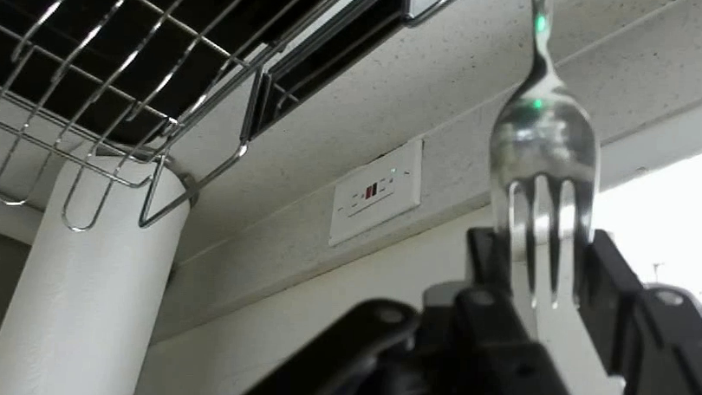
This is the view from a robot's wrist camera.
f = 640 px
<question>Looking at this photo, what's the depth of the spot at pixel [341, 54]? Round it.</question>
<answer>approx. 44 centimeters</answer>
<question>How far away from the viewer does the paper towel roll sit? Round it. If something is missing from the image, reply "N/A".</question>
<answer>approx. 60 centimeters</answer>
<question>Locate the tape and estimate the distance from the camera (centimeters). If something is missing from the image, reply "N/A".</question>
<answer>N/A</answer>
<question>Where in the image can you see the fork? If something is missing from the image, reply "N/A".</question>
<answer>[542, 133]</answer>
